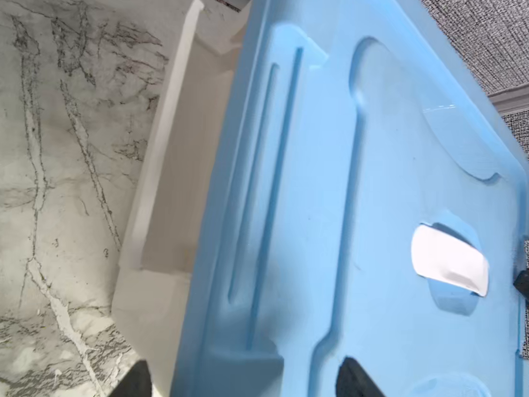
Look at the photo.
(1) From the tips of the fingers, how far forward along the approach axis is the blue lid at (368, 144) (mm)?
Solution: 71
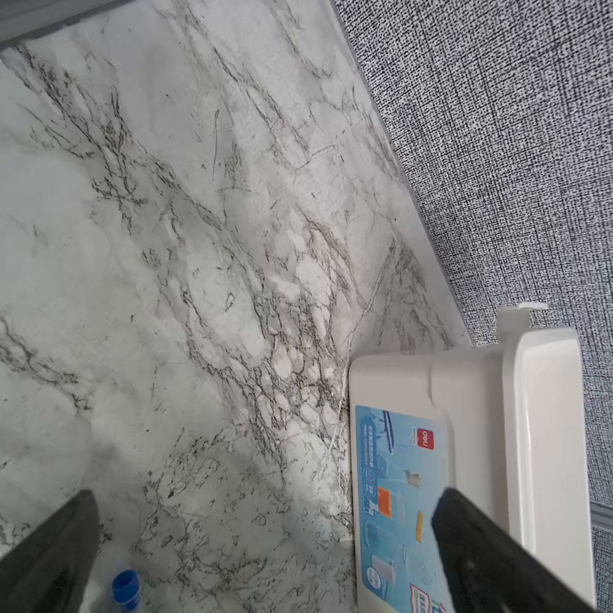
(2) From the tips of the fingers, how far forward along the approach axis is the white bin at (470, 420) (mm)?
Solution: 148
